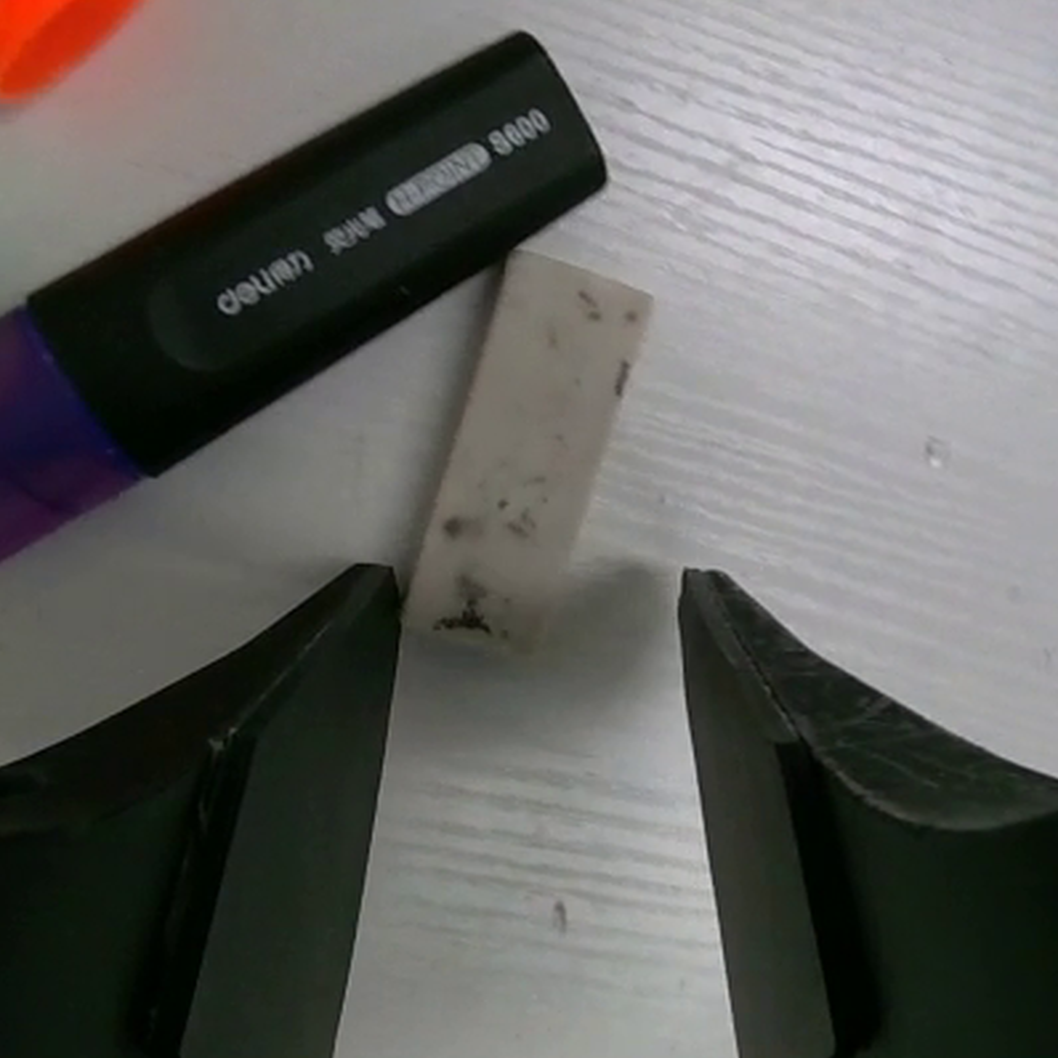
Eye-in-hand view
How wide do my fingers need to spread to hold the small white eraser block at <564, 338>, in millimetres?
21 mm
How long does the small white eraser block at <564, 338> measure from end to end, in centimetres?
5.6 cm
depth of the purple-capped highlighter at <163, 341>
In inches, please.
5.0 in
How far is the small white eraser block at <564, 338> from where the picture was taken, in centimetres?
15.0 cm
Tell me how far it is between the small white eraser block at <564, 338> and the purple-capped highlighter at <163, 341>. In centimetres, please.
5.4 cm
